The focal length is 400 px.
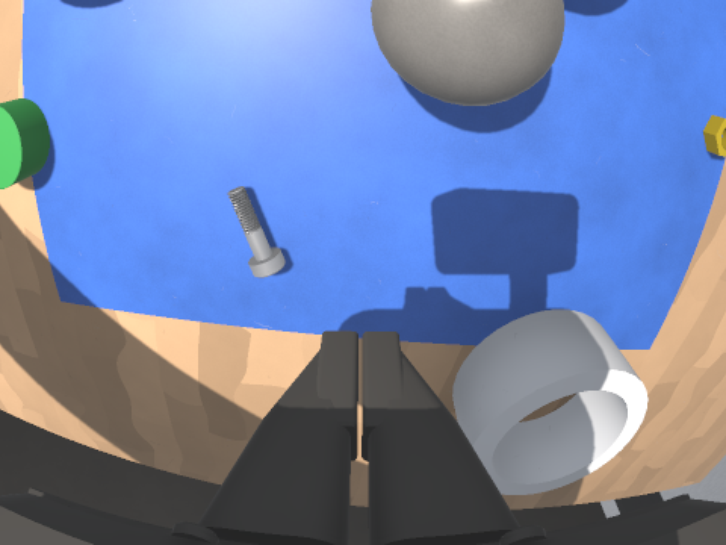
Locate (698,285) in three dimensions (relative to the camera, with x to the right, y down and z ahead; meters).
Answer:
(0.205, 0.008, 0.186)

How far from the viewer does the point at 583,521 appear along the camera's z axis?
0.469 meters

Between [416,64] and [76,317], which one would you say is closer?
[416,64]

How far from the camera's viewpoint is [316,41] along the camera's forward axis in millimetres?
134

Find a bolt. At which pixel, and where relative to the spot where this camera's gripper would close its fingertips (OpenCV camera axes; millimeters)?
[263,255], offset (-41, -25, 76)

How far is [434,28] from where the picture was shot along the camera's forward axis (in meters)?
0.086

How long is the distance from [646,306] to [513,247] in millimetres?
101

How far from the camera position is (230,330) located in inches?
7.80

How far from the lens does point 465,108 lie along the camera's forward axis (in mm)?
146

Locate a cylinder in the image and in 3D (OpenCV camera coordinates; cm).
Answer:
[9,143], at (-15.9, -5.8, 12.5)

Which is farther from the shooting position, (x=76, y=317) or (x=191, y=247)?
(x=76, y=317)

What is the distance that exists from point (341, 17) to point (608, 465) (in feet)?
1.207

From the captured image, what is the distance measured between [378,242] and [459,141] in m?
0.055

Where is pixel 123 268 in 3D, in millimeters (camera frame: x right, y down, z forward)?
(-123, -2, 180)

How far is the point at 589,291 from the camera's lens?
0.187 meters

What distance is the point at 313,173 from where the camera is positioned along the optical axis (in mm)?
159

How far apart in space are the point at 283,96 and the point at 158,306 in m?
0.124

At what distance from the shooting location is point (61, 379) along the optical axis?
223mm

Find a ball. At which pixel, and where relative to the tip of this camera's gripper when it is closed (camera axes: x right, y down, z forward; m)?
[469, 46], offset (0.027, -0.073, -0.002)

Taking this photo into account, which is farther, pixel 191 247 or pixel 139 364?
pixel 139 364
